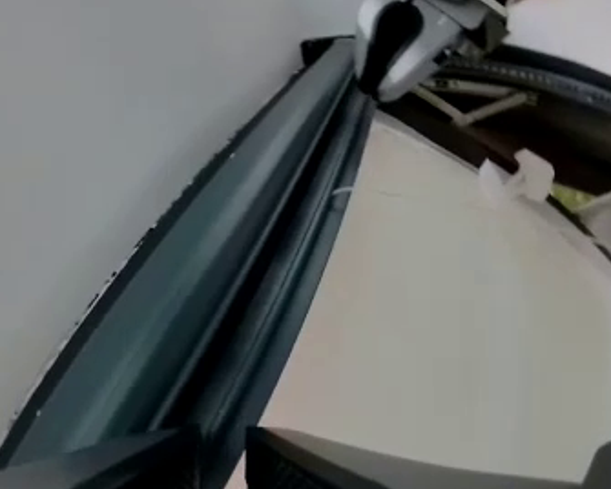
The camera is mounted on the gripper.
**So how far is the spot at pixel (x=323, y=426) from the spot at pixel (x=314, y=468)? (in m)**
It comes to 0.169 meters.

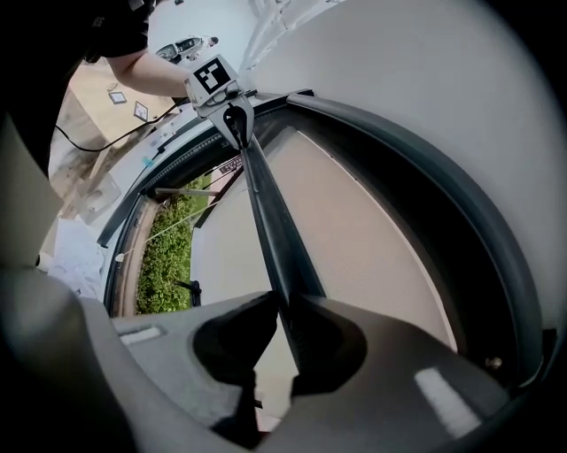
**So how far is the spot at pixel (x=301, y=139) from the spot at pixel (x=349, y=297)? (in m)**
It comes to 0.509 meters.

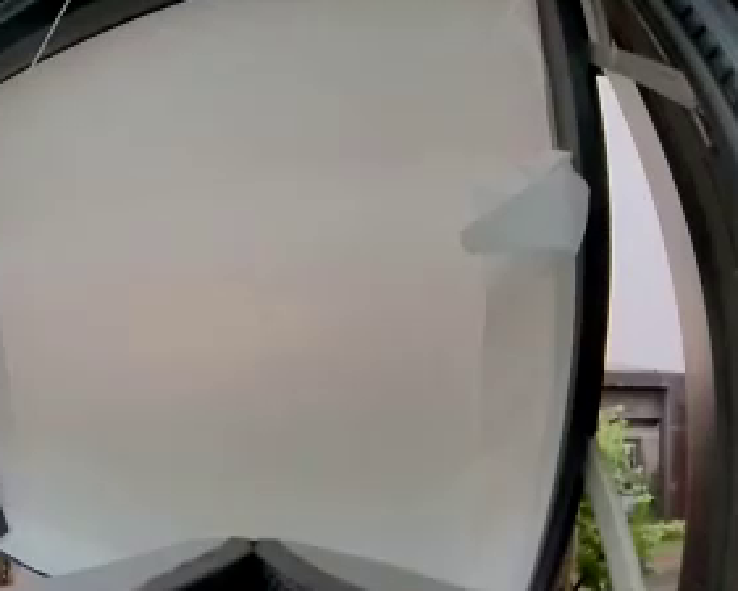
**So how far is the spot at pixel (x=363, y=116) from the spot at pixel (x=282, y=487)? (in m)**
It comes to 0.381 meters.

